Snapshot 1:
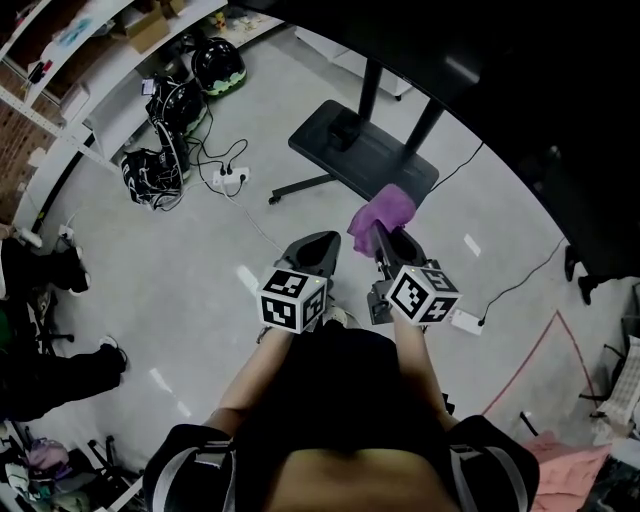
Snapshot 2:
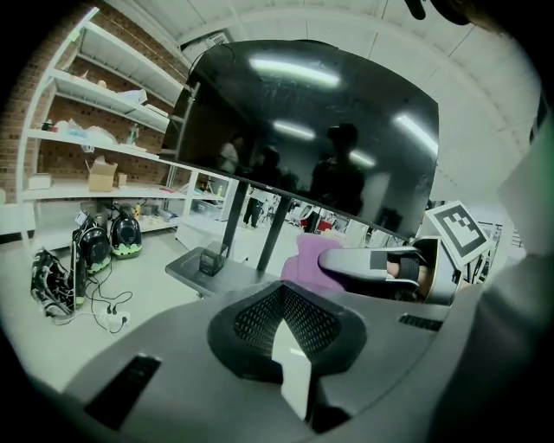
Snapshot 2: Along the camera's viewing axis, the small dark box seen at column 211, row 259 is 447 mm out.
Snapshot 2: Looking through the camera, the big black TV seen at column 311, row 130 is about 389 mm away.
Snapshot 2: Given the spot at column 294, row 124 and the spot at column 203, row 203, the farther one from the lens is the spot at column 203, row 203.
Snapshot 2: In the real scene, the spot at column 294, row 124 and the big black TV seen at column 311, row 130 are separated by 60 mm, point to point.
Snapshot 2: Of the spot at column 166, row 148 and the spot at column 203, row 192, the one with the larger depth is the spot at column 203, row 192.
